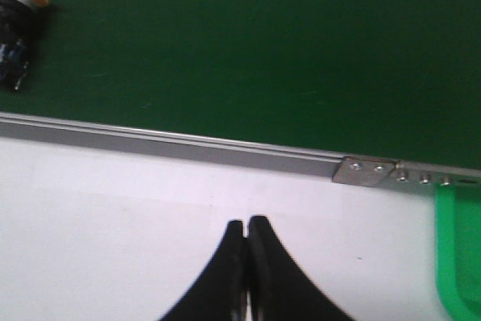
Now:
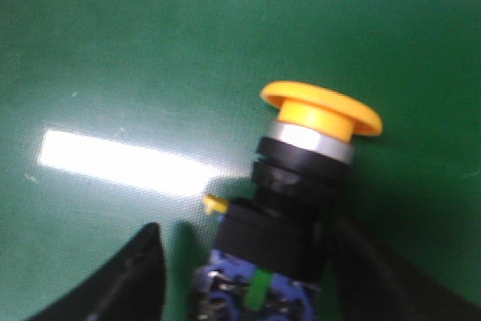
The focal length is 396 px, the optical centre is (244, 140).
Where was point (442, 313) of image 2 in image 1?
on the gripper
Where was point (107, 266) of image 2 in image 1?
on the gripper
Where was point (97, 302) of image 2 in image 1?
on the gripper
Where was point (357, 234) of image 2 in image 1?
on the gripper
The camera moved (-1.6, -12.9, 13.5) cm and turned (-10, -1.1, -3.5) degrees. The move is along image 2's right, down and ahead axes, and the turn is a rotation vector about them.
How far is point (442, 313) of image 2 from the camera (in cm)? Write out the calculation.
In image 1: it moves with the camera, so can't triangulate
Estimated depth ~ 6.8 cm
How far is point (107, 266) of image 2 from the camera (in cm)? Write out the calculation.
In image 1: it moves with the camera, so can't triangulate
Estimated depth ~ 8.8 cm
